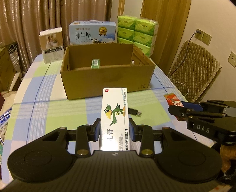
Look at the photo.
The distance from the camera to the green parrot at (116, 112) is 14.7 cm.
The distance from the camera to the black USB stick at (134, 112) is 37.4 cm.
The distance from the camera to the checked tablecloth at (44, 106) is 35.2 cm.
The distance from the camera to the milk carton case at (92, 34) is 55.4 cm.
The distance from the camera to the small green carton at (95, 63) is 41.5 cm.
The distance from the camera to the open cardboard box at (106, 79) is 36.8 cm.
